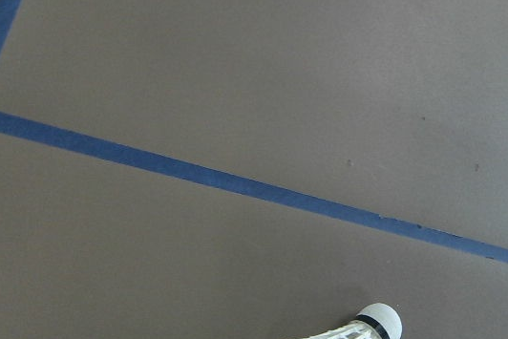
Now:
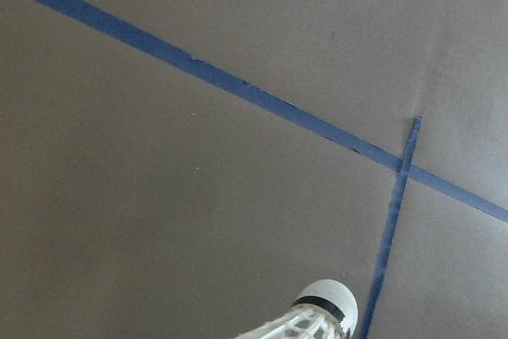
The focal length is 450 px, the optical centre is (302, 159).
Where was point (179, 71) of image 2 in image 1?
[373, 229]
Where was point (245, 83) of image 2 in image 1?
[420, 227]
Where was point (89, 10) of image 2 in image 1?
[309, 200]
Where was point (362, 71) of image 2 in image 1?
[506, 191]
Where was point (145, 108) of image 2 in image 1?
[354, 265]
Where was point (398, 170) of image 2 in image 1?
out of view
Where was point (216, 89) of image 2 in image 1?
[400, 237]
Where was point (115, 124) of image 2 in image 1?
[337, 283]
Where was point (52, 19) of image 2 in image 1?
[288, 213]
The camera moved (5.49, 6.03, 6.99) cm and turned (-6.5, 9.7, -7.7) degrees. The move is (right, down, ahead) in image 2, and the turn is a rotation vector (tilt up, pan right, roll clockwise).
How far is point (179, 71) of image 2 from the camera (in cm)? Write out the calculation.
Match in image 1: (373, 229)
Lens distortion: small
Without the rotation = (373, 229) rotated by (6.5, -9.7, 7.7) degrees = (290, 181)
Parallax in x = 290 − 179 = 111 px
Pixels from centre = 290 − 302 = -12 px
Depth = (focal length × move right − pixels from centre × move ahead) ÷ parallax = (450 × 5.49 − (-12) × 6.99) ÷ 111 = (2470.5 − (-83.88)) ÷ 111 = 2554.38 ÷ 111 = 23.0 cm
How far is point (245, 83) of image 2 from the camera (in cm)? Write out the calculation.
Match in image 1: (420, 227)
Lens distortion: small
Without the rotation = (420, 227) rotated by (6.5, -9.7, 7.7) degrees = (334, 184)
Parallax in y = 184 − 83 = 101 px
Pixels from centre = 184 − 159 = 25 px
Depth = (focal length × move down − pixels from centre × move ahead) ÷ parallax = (450 × 6.03 − 25 × 6.99) ÷ 101 = (2713.5 − 174.75) ÷ 101 = 2538.75 ÷ 101 = 25.1 cm
